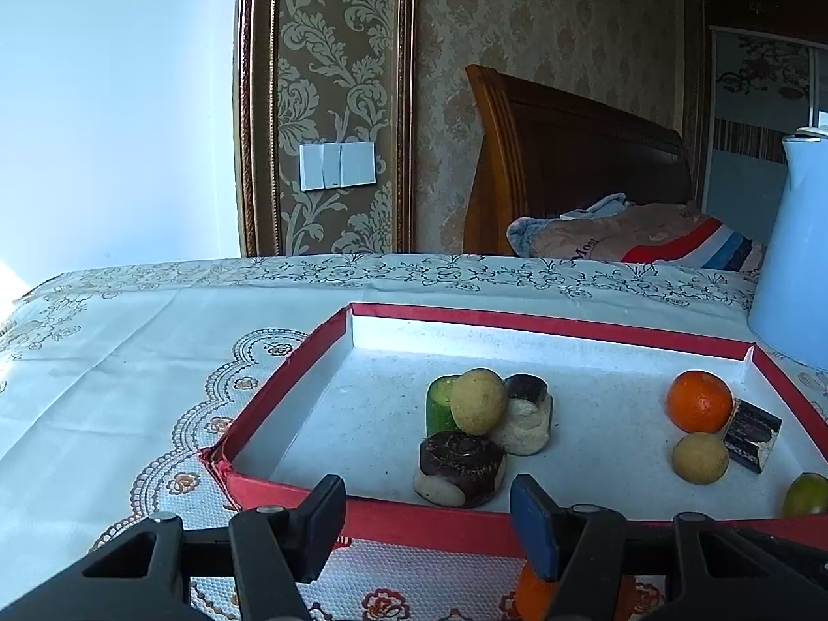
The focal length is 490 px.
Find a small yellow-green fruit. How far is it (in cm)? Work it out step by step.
Pixel: (479, 391)
Edges: (478, 368), (478, 435)
Size in pixels = 435 - 368 = 67 px
True size ≈ 3.2 cm
Distance = focal length × true size / size in pixels = 490 × 3.2 / 67 = 23.4 cm
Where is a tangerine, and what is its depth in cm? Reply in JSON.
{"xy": [700, 403], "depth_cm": 25.5}
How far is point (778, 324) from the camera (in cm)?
39.4
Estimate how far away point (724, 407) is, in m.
0.25
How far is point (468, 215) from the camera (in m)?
1.25
